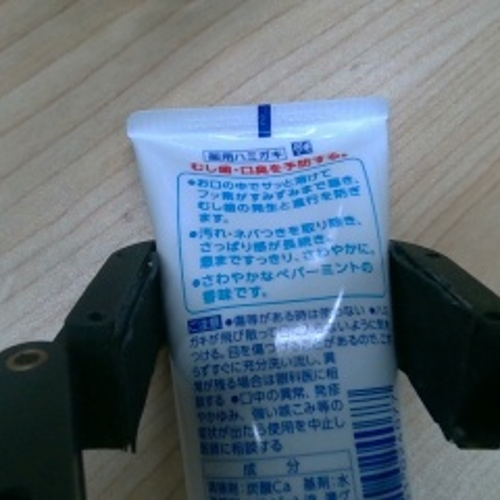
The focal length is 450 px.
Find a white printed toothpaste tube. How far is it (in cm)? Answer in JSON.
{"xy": [263, 173], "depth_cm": 9.9}
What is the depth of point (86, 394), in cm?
6.8
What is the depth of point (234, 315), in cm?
8.7
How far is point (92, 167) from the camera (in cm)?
11.4
